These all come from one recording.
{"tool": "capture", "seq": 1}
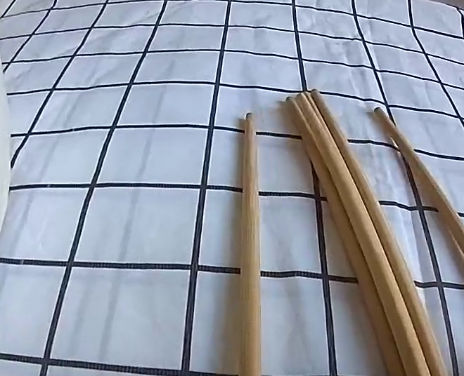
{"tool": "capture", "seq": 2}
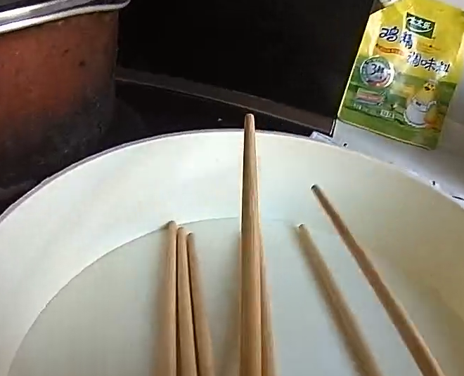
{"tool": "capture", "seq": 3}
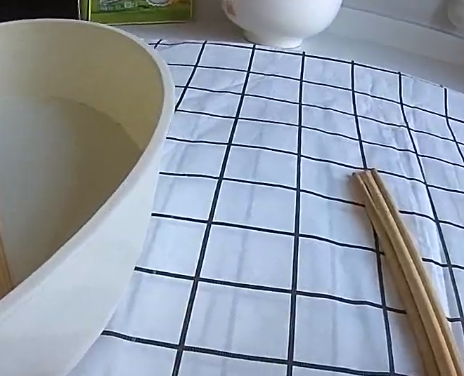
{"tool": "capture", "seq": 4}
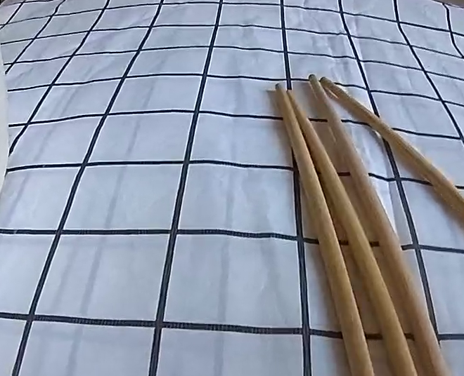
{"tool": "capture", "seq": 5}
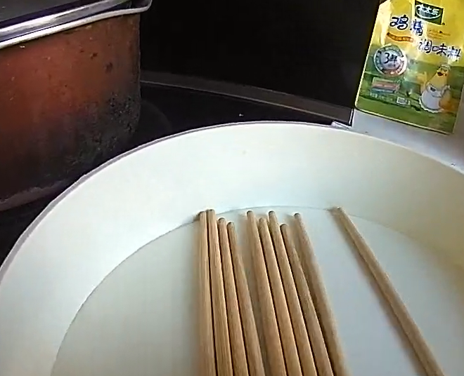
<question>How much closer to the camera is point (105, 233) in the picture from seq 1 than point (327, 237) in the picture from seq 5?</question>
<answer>0.098 m.</answer>
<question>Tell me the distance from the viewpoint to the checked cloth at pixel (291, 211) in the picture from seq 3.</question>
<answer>About 0.246 m.</answer>
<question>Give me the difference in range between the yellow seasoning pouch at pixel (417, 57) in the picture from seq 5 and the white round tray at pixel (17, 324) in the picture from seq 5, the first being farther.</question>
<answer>About 0.306 m.</answer>
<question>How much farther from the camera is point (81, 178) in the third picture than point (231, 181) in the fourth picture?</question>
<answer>0.040 m.</answer>
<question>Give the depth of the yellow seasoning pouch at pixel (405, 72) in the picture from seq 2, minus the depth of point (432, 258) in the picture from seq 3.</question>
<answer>0.224 m.</answer>
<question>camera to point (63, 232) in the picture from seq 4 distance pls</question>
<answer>About 0.161 m.</answer>
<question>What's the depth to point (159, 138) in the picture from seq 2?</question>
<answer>About 0.220 m.</answer>
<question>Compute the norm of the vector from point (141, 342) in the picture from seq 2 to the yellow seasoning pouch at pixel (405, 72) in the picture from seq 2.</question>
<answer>About 0.413 m.</answer>
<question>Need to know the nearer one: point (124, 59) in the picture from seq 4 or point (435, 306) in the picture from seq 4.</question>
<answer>Point (435, 306) in the picture from seq 4.</answer>
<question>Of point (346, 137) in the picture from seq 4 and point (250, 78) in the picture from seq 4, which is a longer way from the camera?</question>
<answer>Point (250, 78) in the picture from seq 4.</answer>
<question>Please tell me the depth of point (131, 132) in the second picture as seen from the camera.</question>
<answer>About 0.279 m.</answer>
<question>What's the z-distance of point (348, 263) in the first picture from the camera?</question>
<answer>About 0.154 m.</answer>
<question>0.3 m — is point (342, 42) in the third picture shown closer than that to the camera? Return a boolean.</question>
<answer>False</answer>
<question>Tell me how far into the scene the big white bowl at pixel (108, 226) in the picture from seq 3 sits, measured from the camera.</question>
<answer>About 0.119 m.</answer>
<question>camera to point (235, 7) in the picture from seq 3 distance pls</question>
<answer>About 0.423 m.</answer>
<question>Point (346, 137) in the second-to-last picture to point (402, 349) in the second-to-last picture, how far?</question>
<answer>About 0.108 m.</answer>
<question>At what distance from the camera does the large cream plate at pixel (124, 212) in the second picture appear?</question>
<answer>About 0.226 m.</answer>
